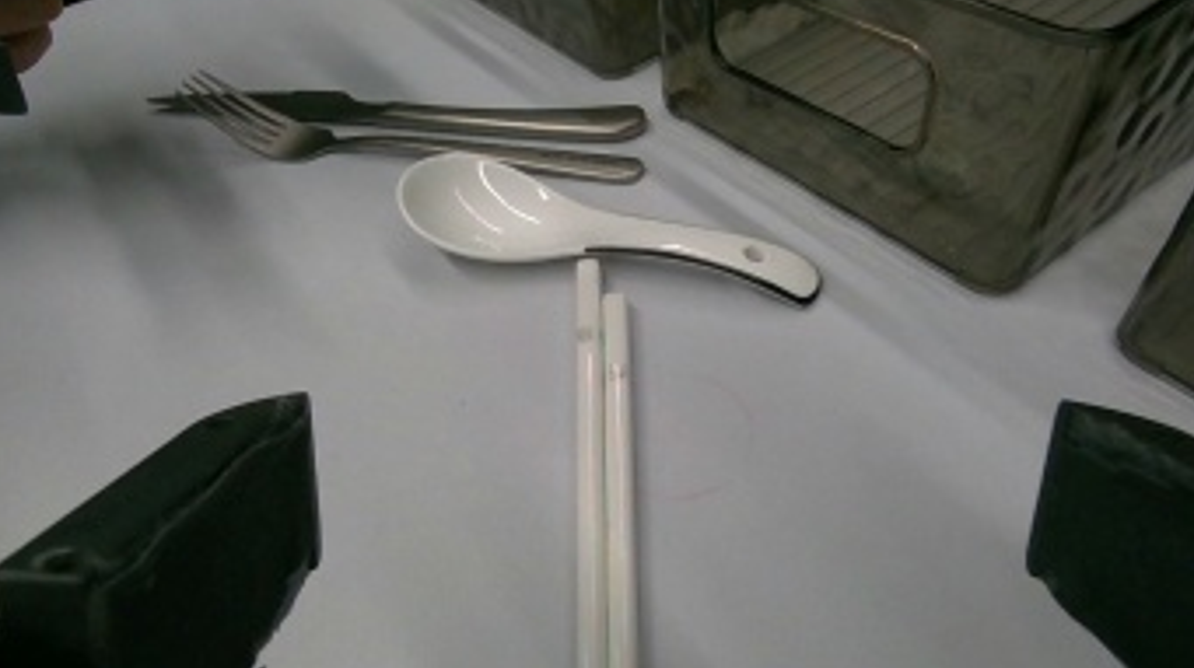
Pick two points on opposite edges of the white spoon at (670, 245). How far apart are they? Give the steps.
True size ≈ 13.4 cm
Opposite edges: (396, 191), (818, 275)
Apparent size = √((818 − 396)² + (275 − 191)²) = 430 px
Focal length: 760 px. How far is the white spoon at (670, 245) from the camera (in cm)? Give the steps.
Depth = focal length × true size / apparent size = 760 × 13.4 / 430 = 23.7 cm
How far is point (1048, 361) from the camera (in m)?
0.20
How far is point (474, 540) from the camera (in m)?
0.18
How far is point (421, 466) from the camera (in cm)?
20.1
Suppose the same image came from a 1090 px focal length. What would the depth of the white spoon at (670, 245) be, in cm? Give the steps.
Depth = focal length × true size / apparent size = 1090 × 13.4 / 430 = 34.0 cm
